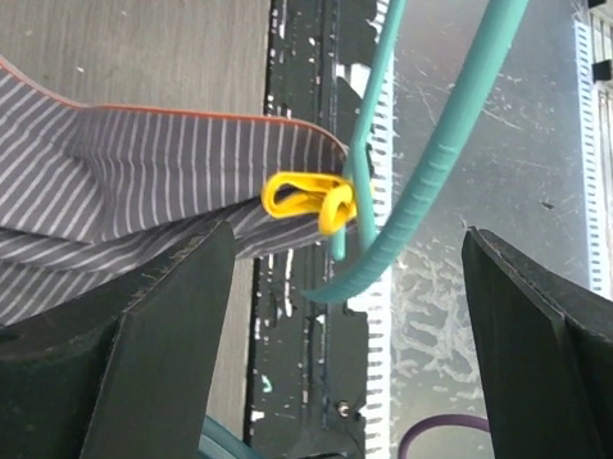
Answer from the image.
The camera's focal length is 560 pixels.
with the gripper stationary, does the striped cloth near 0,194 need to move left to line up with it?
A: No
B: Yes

A

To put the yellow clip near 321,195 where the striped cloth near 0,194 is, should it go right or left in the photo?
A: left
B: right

A

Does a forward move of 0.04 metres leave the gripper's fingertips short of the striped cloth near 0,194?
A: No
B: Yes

B

